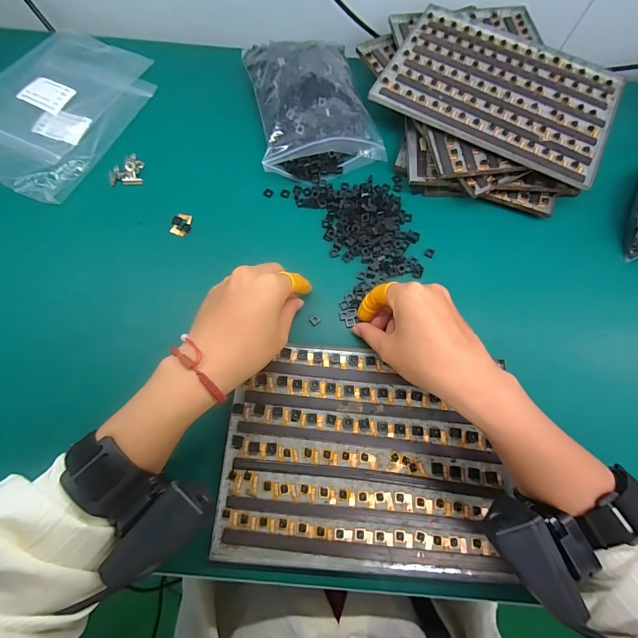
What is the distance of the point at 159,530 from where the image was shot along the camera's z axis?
214 mm

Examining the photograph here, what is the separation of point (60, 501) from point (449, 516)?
282 millimetres

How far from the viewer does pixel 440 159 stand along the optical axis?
0.362 metres

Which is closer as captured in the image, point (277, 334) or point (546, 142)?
point (277, 334)

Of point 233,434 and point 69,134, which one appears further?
point 69,134

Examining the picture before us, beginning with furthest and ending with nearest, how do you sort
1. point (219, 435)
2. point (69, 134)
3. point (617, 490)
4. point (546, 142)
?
point (69, 134)
point (546, 142)
point (219, 435)
point (617, 490)

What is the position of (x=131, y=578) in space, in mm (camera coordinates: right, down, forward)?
(-119, 164, 215)

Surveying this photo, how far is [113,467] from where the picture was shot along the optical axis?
21.4 centimetres

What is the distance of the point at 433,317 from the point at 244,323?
13.9 centimetres

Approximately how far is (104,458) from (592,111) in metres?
0.573

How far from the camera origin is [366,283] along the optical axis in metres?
0.350

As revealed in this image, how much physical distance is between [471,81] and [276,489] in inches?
18.91

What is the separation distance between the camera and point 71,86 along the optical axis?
419 mm

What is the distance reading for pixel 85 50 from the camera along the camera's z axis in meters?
0.428

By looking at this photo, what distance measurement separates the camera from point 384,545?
0.908 feet

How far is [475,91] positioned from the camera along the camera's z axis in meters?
0.388

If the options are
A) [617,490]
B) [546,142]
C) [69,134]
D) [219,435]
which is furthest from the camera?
[69,134]

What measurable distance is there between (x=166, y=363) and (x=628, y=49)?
3.296 feet

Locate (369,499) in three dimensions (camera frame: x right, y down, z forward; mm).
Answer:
(42, 152, 287)

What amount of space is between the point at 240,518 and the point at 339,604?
12.2cm

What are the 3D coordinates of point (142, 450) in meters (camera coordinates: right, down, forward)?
(-0.116, 0.087, 0.224)

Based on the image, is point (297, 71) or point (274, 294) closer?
point (274, 294)

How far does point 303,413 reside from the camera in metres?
0.307
